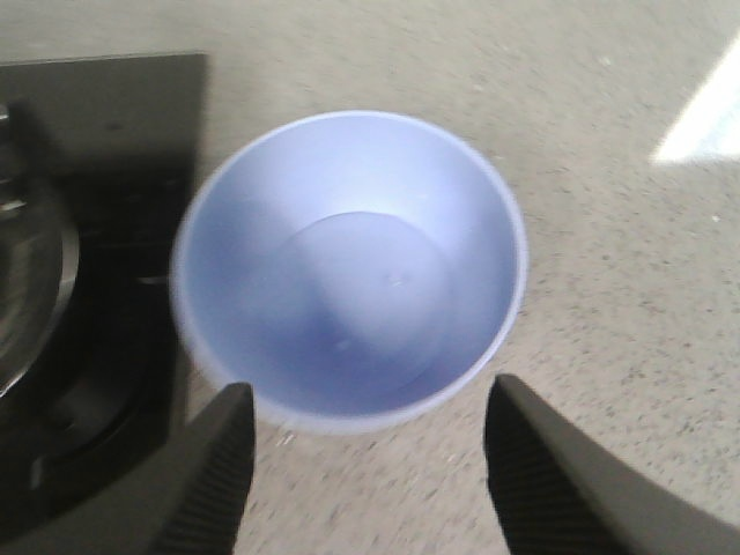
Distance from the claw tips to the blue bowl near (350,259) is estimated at eight inches.
